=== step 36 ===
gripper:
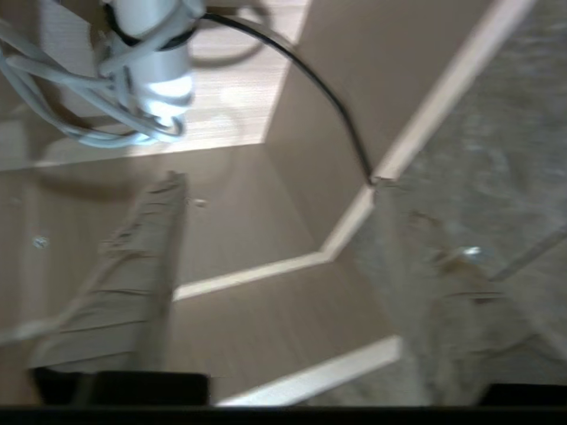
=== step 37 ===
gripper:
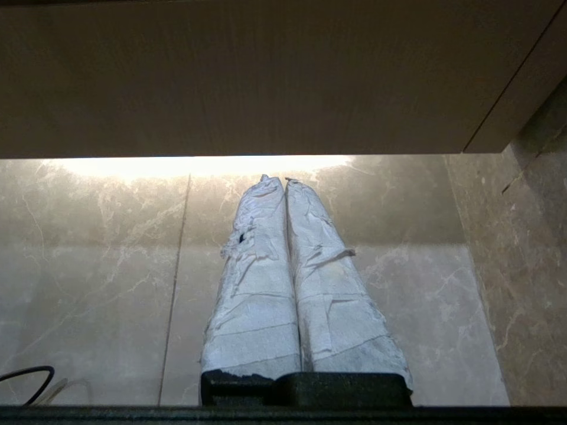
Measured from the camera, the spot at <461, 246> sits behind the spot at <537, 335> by 21 cm.
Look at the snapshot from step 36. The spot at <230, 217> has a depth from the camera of 30 cm.
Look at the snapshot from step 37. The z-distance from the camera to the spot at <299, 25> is 40 cm.
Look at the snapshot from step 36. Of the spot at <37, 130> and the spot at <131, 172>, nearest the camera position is the spot at <37, 130>.
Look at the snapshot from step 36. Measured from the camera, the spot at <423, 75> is 20 cm away.
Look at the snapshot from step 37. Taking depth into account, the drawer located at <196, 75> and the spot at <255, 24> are 10 cm apart.
